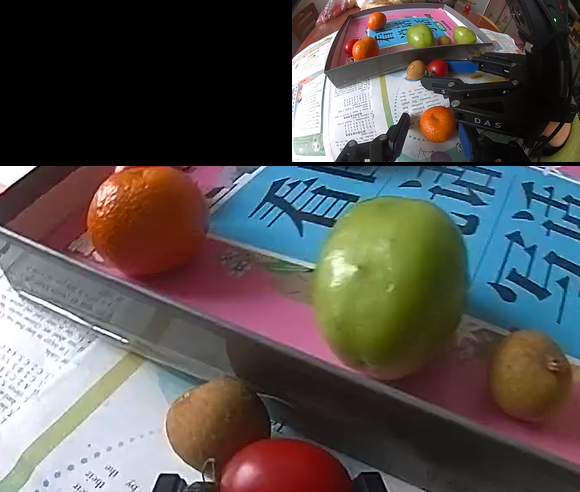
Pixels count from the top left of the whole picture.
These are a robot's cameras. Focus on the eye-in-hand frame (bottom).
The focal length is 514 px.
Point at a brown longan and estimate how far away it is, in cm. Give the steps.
Pixel: (217, 419)
Opposite edges: (177, 454), (252, 393)
Span in the image = sqrt((252 - 177)^2 + (454 - 393)^2) = 97 px
True span: about 2.5 cm
Depth = focal length * true span / span in the image = 514 * 2.5 / 97 = 13.2 cm
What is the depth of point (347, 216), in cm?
13.9
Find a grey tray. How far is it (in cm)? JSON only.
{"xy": [77, 289], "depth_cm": 15.7}
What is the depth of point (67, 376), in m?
0.168
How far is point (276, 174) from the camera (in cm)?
22.3
